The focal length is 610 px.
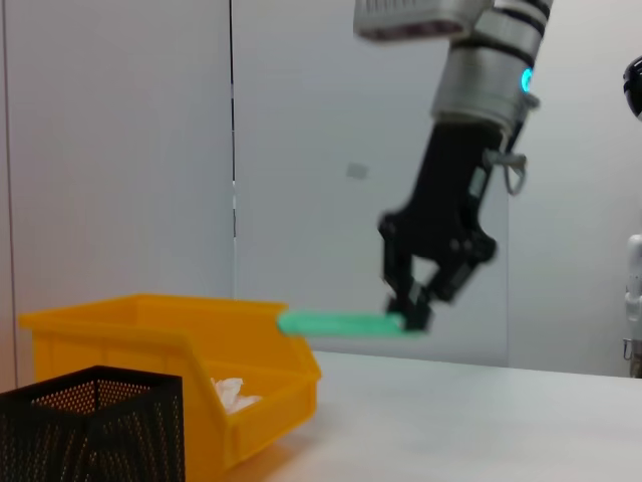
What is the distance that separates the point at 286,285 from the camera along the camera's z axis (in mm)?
901

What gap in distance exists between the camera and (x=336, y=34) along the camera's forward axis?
0.86 meters

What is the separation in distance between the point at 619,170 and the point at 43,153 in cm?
213.4

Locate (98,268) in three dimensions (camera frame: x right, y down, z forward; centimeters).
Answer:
(-23.4, 2.7, 67.0)

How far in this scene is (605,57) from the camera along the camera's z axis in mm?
2237

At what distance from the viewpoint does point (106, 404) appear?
0.38 m

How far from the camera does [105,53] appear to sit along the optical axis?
26.59 inches

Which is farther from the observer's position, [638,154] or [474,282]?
[638,154]

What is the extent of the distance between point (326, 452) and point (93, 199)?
36.2 centimetres

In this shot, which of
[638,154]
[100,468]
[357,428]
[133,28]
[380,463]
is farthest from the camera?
[638,154]

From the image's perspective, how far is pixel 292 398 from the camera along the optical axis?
19.43 inches

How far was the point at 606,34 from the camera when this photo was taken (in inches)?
88.01

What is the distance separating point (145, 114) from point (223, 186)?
191 mm

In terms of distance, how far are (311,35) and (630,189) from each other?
1.77m

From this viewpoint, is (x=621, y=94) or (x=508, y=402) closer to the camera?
(x=508, y=402)

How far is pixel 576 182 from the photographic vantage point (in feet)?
7.46

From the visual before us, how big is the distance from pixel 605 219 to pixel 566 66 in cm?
58.1

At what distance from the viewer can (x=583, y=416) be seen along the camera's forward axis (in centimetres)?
60.1

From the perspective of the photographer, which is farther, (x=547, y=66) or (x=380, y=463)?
(x=547, y=66)

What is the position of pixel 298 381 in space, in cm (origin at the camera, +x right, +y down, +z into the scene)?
(-1.3, 11.6, 51.4)

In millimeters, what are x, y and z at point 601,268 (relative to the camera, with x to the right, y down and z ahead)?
(1050, 92, 2256)

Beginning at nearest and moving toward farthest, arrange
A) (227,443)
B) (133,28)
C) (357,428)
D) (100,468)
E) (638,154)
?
1. (100,468)
2. (227,443)
3. (357,428)
4. (133,28)
5. (638,154)

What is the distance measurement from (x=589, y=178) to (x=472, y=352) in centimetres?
169.7
